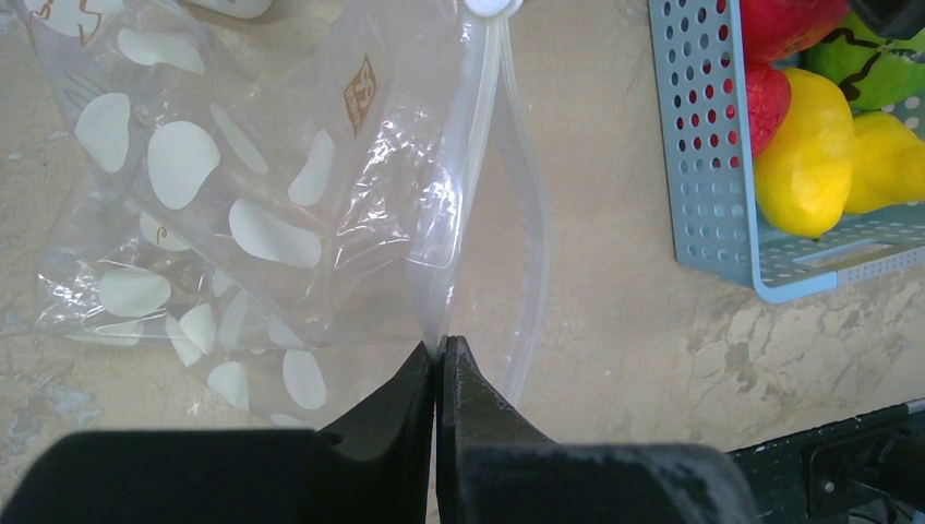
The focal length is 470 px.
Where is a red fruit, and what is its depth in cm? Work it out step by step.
Location: (784, 24)
Endpoints: (742, 32), (829, 32)
Size in pixels = 829 - 742 = 87 px
True size ≈ 5.0 cm
Distance from the camera = focal length · true size / size in pixels = 470 · 5.0 / 87 = 27.0 cm
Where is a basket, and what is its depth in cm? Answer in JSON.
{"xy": [781, 264], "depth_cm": 31.7}
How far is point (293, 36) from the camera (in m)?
0.273
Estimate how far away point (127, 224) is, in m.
0.263
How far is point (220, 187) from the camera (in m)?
0.275
